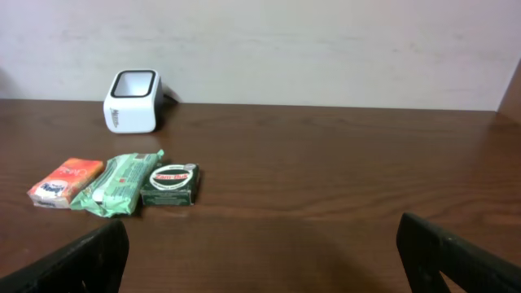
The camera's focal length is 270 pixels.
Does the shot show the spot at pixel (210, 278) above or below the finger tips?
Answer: In the shot, the spot at pixel (210, 278) is below the finger tips.
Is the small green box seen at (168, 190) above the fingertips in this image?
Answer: Yes.
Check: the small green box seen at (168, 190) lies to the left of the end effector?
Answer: yes
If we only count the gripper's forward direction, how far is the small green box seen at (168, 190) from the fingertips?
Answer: Still 19.8 cm.
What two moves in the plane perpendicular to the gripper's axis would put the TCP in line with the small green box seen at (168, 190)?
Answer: It's 11.0 cm to the left and 11.2 cm down.
